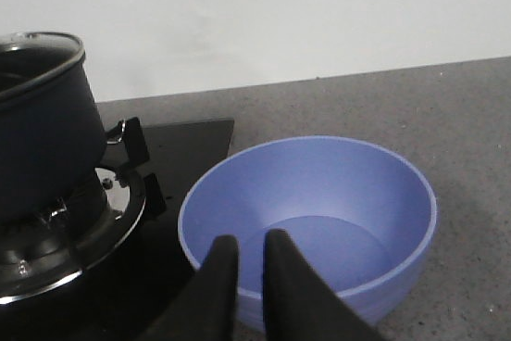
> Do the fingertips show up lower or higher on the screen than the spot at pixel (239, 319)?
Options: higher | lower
higher
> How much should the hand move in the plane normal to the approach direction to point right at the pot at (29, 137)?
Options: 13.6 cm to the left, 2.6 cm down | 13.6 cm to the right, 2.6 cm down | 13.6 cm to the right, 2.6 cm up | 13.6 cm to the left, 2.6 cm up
13.6 cm to the left, 2.6 cm down
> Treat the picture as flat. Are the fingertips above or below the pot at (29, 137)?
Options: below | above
below
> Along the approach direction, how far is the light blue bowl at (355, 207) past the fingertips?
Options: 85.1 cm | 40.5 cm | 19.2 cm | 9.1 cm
19.2 cm
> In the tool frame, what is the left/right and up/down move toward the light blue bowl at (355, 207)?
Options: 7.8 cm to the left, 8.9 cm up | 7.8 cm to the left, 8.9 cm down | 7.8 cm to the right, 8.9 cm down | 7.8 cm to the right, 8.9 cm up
7.8 cm to the right, 8.9 cm down
